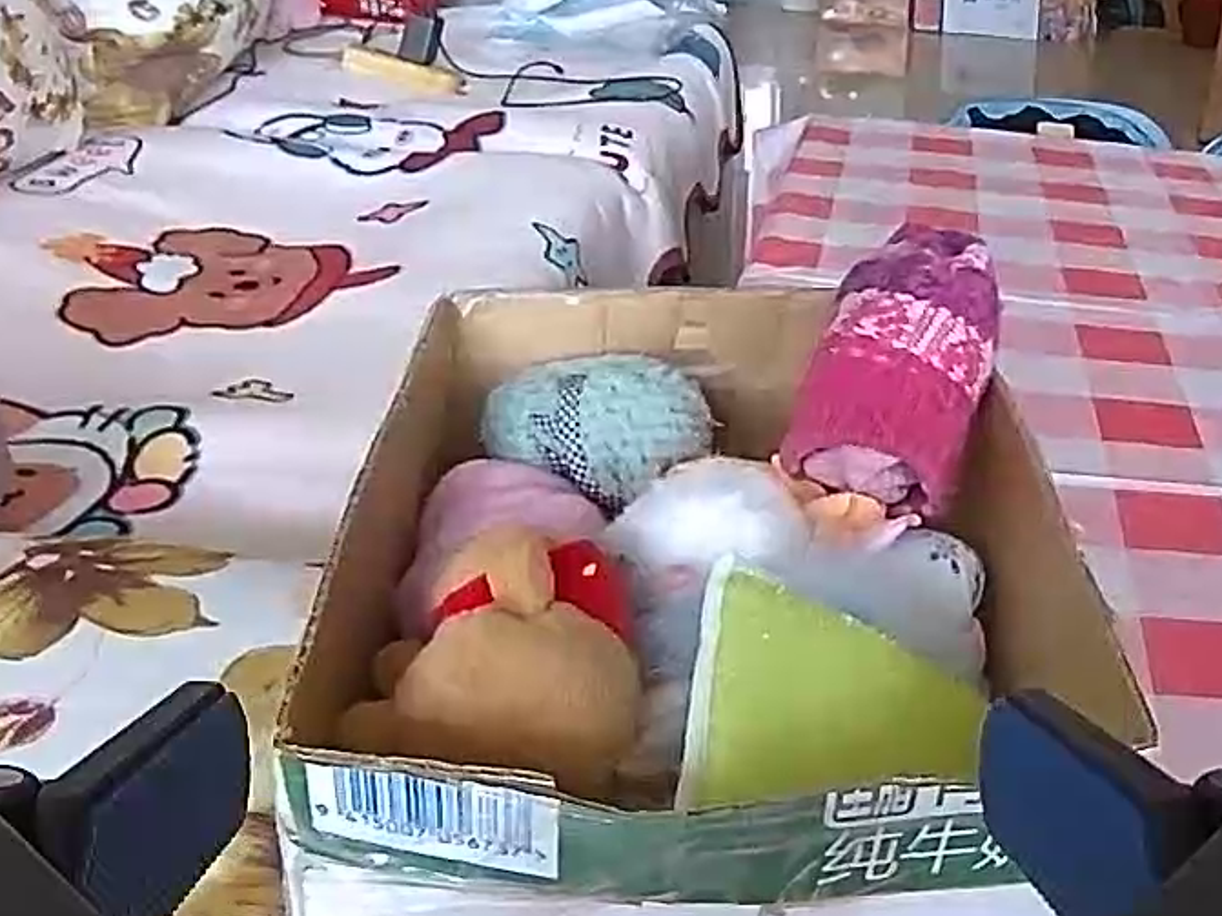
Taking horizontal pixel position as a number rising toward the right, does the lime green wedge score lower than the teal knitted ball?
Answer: no
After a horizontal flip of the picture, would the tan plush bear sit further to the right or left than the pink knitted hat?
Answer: right
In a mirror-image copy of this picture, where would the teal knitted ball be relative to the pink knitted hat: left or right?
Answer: right
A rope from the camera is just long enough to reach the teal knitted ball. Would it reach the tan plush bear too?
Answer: yes
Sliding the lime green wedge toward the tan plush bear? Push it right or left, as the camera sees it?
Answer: left
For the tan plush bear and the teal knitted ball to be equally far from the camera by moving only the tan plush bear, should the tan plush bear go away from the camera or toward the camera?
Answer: away from the camera
